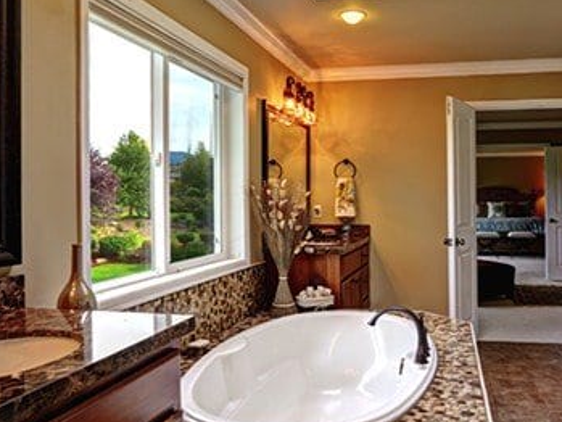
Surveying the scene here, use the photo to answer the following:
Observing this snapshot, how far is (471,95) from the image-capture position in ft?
13.4

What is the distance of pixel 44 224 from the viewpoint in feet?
5.66

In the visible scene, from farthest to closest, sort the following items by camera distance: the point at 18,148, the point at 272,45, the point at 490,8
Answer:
1. the point at 272,45
2. the point at 490,8
3. the point at 18,148

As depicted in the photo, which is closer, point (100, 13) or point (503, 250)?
point (100, 13)

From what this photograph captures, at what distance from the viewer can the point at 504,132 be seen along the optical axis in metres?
7.19

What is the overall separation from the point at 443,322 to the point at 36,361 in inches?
83.3

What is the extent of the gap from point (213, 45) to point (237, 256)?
4.05 feet

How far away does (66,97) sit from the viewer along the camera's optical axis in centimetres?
180

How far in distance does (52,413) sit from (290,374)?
6.42 feet

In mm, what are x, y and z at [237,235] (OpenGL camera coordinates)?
(-245, -148, -3221)

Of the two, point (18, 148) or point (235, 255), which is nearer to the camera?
point (18, 148)

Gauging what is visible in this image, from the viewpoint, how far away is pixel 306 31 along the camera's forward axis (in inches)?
134

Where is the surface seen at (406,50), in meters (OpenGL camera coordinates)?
(0.95, 1.20, -3.72)

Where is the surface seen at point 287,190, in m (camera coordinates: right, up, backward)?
(0.07, 0.16, -3.97)

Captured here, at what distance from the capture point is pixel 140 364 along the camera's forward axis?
1.22 meters

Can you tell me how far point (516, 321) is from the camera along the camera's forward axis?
4.75 m

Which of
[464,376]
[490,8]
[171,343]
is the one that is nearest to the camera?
[171,343]

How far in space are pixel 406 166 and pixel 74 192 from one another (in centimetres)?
296

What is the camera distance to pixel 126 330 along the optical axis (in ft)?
4.09

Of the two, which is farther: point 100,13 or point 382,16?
point 382,16

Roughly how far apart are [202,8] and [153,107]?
59cm

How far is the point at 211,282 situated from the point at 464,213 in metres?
2.18

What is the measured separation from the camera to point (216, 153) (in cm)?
317
